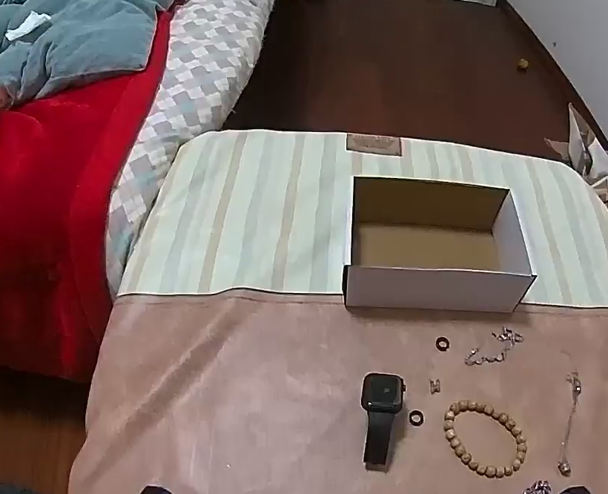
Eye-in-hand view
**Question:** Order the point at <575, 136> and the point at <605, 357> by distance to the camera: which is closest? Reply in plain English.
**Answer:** Should be the point at <605, 357>.

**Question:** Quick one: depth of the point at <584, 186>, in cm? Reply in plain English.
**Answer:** The depth is 56.3 centimeters.

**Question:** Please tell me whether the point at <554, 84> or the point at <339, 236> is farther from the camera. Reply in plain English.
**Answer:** The point at <554, 84> sits farther back.

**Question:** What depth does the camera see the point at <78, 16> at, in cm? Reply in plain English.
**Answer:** Maybe 74.4 centimeters.

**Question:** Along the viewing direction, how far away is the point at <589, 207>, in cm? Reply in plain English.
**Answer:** The depth is 54.0 centimeters.

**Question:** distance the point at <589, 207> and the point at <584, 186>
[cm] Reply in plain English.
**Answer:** I'd say 4.1 centimeters.

